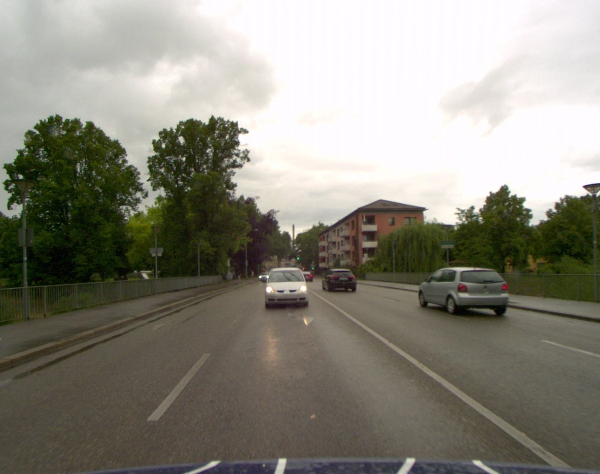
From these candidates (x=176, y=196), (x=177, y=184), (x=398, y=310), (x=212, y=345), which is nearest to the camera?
(x=212, y=345)

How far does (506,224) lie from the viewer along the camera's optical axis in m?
55.5

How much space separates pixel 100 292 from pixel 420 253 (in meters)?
41.8

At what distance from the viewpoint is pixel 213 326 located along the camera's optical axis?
10770 millimetres

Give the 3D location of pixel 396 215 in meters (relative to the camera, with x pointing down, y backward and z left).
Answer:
(-3.38, -65.87, -16.10)

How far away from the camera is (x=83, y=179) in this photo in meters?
42.4

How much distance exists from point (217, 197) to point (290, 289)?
1304 inches

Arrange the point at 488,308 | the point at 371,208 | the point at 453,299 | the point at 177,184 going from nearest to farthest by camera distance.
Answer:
1. the point at 488,308
2. the point at 453,299
3. the point at 177,184
4. the point at 371,208

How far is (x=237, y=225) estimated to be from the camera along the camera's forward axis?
45326 millimetres

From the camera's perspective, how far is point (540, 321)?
10930 millimetres

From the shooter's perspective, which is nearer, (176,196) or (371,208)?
(176,196)

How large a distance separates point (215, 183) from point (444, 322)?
125ft

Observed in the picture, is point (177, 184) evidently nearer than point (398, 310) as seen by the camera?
No

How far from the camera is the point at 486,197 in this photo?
197 ft

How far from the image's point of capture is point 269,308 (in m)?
14.3

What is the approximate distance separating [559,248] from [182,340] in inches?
2449

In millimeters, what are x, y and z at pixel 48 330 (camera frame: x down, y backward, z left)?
(2527, -9764, 6826)

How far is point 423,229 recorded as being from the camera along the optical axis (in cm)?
4926

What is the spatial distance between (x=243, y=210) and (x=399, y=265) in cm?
2157

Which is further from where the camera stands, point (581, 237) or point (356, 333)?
point (581, 237)

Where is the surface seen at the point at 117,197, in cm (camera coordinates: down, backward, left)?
(-471, -4581, 2247)

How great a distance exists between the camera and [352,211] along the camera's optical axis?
6883cm

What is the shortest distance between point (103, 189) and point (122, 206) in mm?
8356
